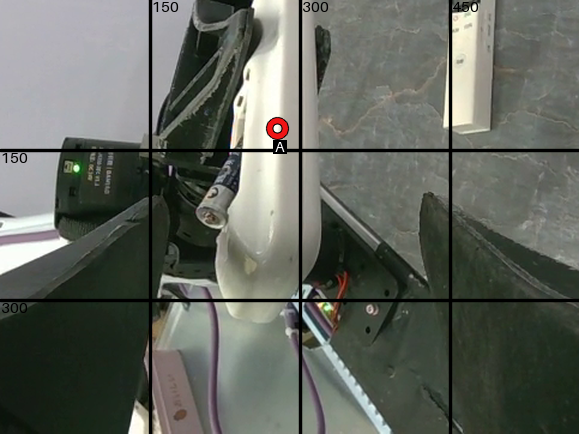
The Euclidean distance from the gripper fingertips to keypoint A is 2.3 cm.
